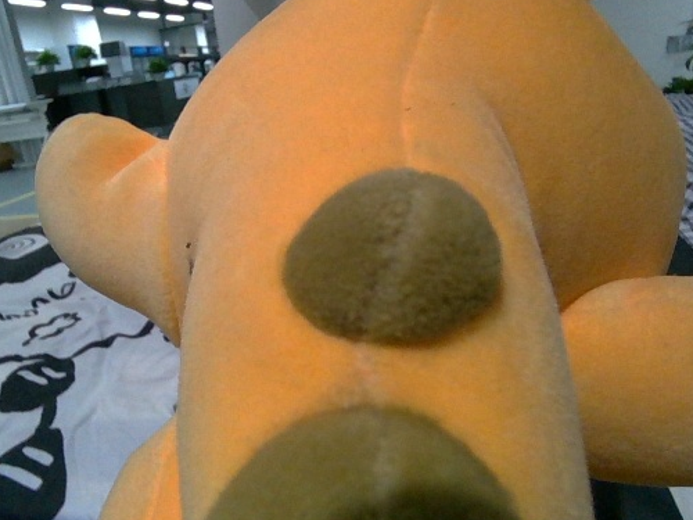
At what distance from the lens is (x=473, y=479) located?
0.203ft

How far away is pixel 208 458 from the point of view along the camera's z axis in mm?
66

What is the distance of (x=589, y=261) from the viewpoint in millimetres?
109

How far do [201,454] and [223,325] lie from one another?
1.7 cm

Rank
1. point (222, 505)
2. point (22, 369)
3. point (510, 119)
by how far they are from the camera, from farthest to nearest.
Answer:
point (22, 369) → point (510, 119) → point (222, 505)

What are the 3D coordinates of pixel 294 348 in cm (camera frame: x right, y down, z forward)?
(-0.7, 1.1, 6.9)

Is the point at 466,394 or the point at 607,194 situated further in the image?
the point at 607,194

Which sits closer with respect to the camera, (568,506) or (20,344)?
(568,506)

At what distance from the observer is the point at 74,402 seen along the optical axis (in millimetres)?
468

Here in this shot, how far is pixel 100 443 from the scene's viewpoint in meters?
0.42

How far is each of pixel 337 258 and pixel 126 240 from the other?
0.217 ft

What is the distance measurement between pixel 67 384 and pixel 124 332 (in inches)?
4.24

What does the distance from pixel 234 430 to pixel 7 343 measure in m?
0.65

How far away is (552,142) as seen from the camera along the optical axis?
99mm

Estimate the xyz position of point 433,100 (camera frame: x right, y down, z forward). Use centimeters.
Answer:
(1.3, -2.4, 8.3)

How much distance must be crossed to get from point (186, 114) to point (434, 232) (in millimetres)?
65

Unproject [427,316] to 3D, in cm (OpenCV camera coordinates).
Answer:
(1.0, 0.7, 7.0)

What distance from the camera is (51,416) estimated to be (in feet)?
1.48

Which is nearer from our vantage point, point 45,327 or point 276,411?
point 276,411

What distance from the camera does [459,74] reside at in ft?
0.30

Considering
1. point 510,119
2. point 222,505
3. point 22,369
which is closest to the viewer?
point 222,505

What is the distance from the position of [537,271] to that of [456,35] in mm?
43

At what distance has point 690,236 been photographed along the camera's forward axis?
2.156 feet
